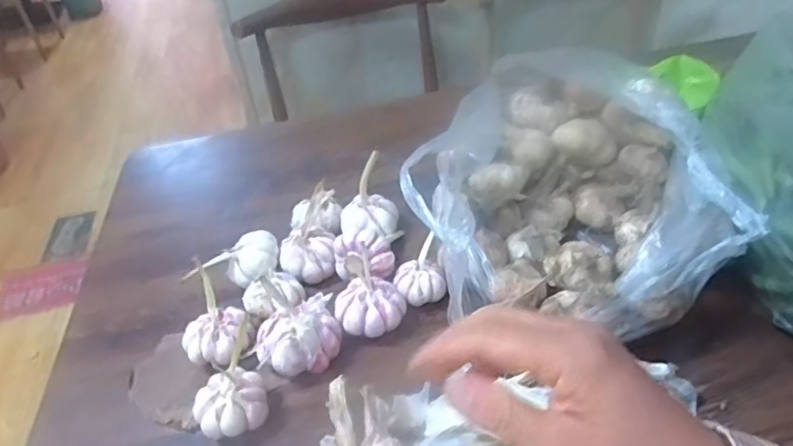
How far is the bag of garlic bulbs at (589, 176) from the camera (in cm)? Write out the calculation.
Edge pixels: (415, 215), (763, 215)
Actual span ≈ 28.2 cm
Span in pixels = 763 - 415 = 348 px
Focal length ≈ 590 px
Distance from the camera = focal length × actual span / span in pixels = 590 × 28.2 / 348 = 47.8 cm
